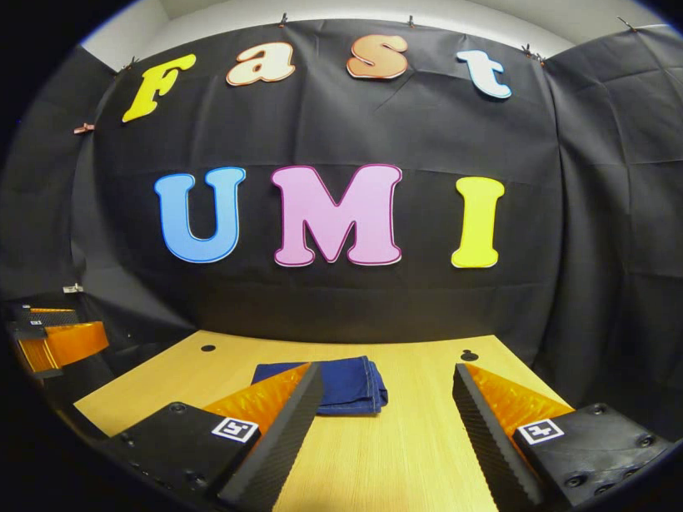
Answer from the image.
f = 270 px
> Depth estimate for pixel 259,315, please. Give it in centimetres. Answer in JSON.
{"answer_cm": 83.3}
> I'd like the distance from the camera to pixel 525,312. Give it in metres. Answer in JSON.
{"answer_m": 0.762}
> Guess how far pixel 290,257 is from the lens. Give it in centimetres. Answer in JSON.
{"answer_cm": 76.1}
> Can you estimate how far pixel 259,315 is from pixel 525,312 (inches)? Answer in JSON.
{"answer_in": 36.2}
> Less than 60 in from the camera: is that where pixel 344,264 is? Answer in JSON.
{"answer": true}
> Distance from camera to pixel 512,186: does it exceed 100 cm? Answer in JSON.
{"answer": false}
